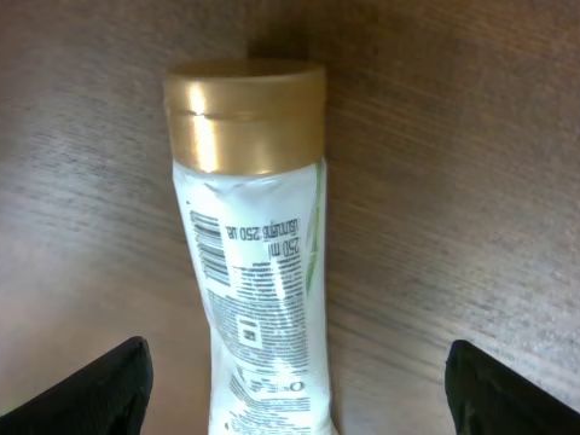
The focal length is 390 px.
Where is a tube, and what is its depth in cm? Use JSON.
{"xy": [245, 104], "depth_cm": 10.4}
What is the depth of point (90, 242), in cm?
19.6
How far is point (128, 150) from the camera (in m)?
0.168
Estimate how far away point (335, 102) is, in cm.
13.9
